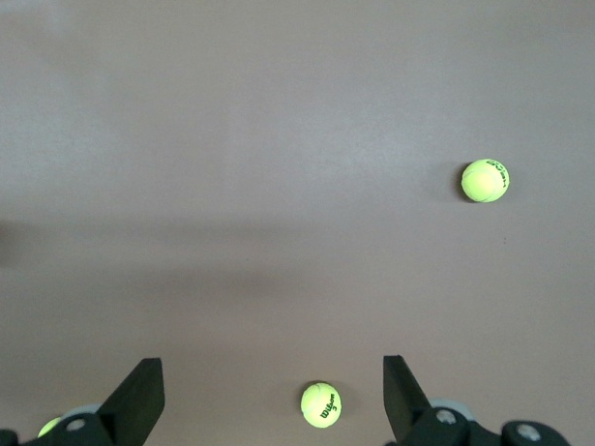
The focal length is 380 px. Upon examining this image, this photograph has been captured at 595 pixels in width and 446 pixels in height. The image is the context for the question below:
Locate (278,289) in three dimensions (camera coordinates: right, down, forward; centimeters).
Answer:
(-3.3, 11.5, 64.2)

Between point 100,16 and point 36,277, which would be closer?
point 100,16

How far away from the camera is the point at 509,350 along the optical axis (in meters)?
0.645

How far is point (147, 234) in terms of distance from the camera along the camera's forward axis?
25.05 inches

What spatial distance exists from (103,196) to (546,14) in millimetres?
770

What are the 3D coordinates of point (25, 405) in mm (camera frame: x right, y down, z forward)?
(-500, 337, 681)

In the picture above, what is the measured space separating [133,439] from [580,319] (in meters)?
0.750

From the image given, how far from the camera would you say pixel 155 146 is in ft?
2.026

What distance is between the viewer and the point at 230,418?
675 millimetres

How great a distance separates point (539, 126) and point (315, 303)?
0.465m

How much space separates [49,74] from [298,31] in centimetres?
41.0

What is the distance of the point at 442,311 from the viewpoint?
0.639 m

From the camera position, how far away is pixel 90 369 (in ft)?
2.197

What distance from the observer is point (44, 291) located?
2.144 feet

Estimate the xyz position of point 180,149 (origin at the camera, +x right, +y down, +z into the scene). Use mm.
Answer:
(-193, -121, 617)

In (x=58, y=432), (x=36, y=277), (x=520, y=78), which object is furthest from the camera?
(x=36, y=277)

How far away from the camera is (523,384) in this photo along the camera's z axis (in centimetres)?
65.2

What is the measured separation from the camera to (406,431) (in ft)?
0.385

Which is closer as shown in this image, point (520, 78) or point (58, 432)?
point (58, 432)

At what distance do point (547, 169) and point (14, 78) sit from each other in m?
0.882

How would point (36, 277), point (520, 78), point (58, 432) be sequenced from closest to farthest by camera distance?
point (58, 432)
point (520, 78)
point (36, 277)

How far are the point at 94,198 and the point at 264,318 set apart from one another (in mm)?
354
